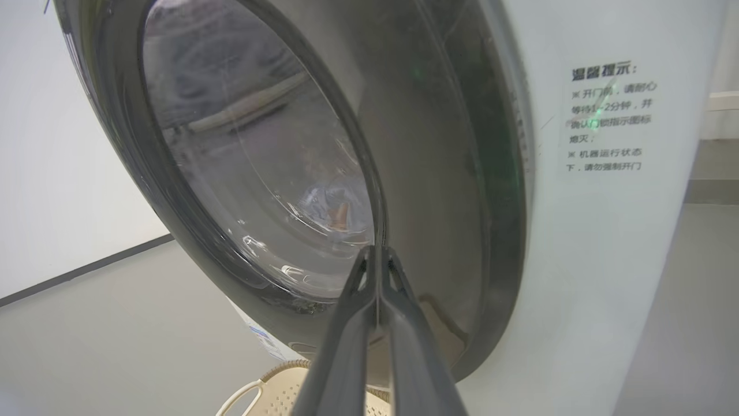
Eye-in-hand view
In camera coordinates, the surface at (251, 361) has a depth of 63.3 cm.
The surface at (570, 245) sits 11.6 cm from the camera.
From the camera's viewpoint, the closer of the surface at (215, 363) and the surface at (125, 302) is the surface at (215, 363).
In this photo, of the surface at (138, 382) and the surface at (641, 283), the one closer to the camera is the surface at (641, 283).
Looking through the camera, the surface at (176, 363) is about 68.1 cm away.
The segment joining the surface at (570, 245) and the surface at (138, 382) has a length of 92.3 cm.
